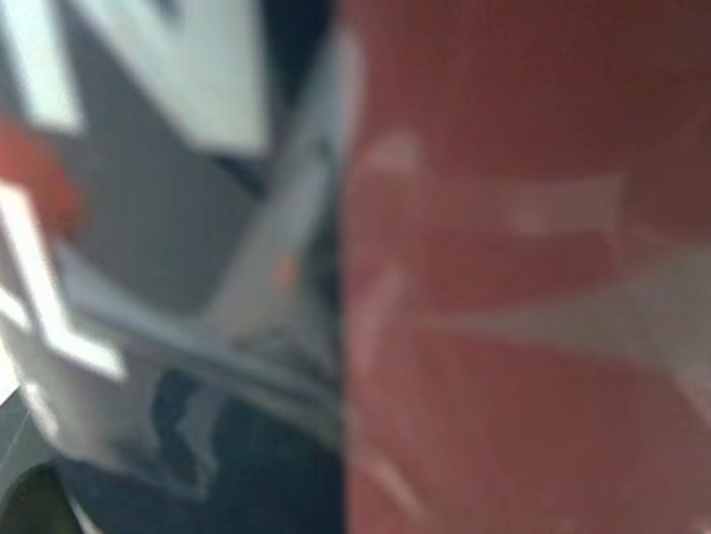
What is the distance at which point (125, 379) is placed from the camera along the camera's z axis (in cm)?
5.1

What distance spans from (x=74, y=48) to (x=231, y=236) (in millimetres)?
15

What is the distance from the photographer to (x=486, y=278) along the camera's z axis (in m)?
0.041

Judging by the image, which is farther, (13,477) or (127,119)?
(13,477)

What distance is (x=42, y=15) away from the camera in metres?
0.036

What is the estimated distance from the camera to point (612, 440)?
0.159 ft

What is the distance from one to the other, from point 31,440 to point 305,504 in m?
0.032

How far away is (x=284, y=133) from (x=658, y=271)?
0.081 ft

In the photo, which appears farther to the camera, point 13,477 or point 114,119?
point 13,477

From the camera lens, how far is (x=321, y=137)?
0.037 metres

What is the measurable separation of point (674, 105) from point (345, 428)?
0.102ft

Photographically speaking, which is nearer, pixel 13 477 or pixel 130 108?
pixel 130 108

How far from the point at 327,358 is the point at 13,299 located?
0.092 feet

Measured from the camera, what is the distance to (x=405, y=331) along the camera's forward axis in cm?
4.3

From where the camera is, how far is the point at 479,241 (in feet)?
0.129

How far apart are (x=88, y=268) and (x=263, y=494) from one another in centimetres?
2.4

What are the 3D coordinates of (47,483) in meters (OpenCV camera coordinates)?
(-0.033, 0.023, 0.065)

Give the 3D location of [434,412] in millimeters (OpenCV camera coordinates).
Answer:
(6, 11, 47)

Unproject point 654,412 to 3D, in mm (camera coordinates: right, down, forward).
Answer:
(22, 11, 47)

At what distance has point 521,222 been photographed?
0.125 ft

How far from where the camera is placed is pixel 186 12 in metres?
0.034
